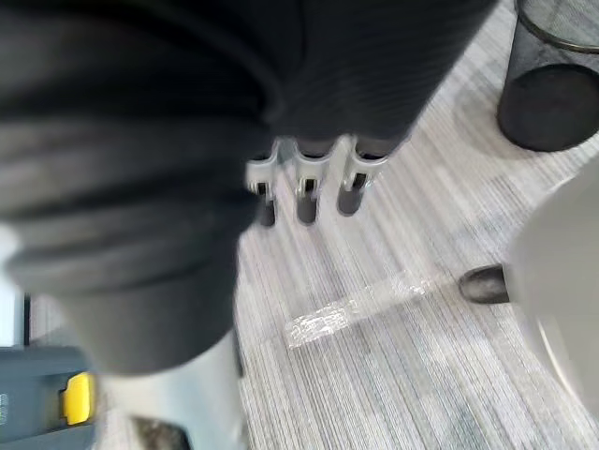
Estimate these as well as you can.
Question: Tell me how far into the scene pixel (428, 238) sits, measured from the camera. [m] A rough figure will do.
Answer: Around 0.57 metres.

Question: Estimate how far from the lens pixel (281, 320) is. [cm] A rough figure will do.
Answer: Approximately 65 centimetres.

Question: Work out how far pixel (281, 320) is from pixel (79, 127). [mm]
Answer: 641 millimetres or so.

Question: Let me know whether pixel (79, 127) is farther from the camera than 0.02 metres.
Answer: Yes

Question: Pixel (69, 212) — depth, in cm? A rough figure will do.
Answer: Maybe 5 centimetres.

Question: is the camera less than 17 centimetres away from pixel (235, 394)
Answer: Yes

